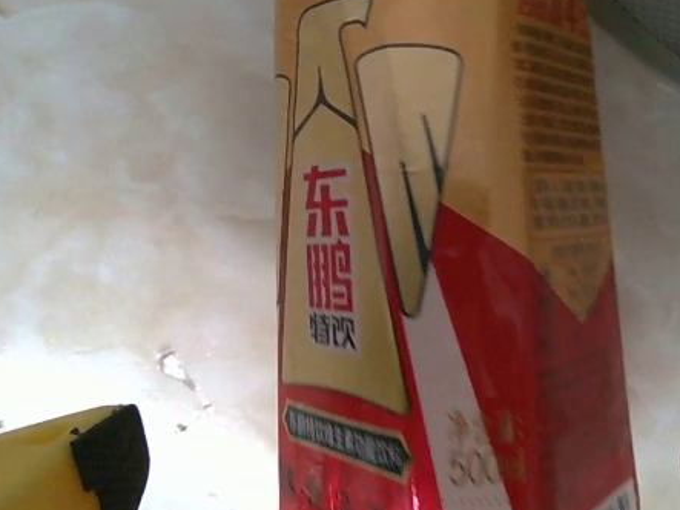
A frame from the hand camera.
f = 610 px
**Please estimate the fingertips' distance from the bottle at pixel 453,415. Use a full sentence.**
From the end effector fingertips to the bottle at pixel 453,415 it is 0.3 inches.

